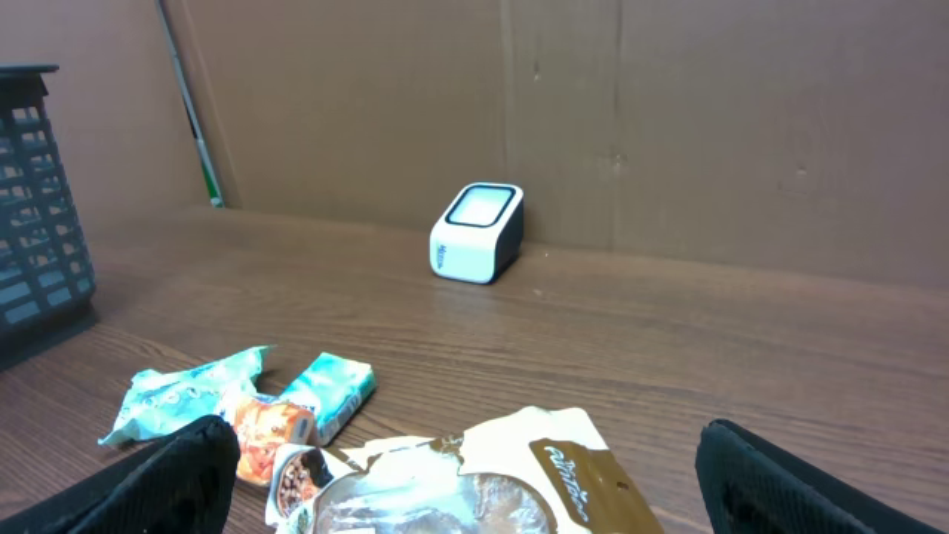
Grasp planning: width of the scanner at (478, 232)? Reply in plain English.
The scanner at (478, 232) is approximately 0.120m in width.

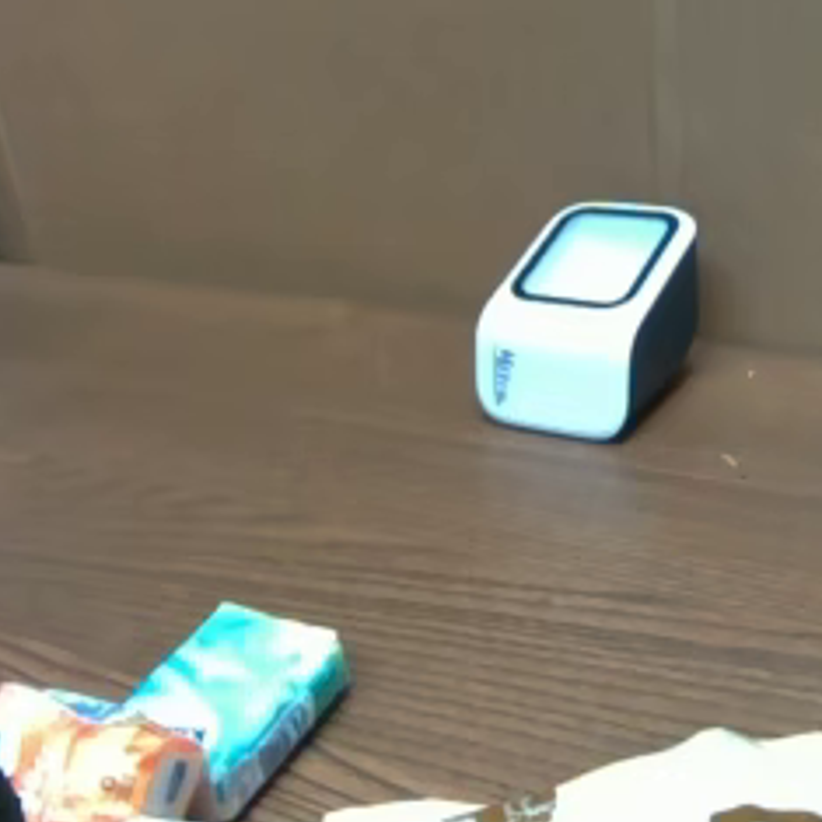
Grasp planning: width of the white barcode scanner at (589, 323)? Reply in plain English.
The white barcode scanner at (589, 323) is approximately 0.119m in width.

